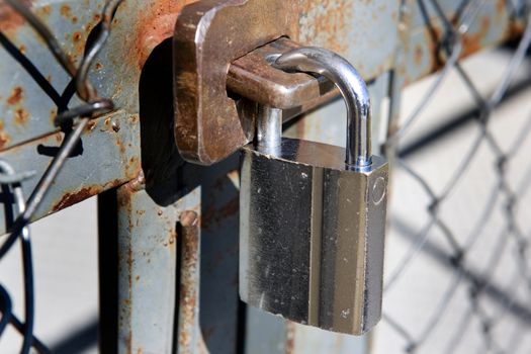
The padlock shackle is how far from the camera?
0.436 m
Estimate the distance between the camera and the padlock.
0.444 m
Next, the distance between the padlock shackle seen at 347,91 and the padlock seen at 315,213.
0.040 m
How far back from the lens is the surface at 258,0?
0.440 m
Depth to the surface at 208,114, please.
0.428 m
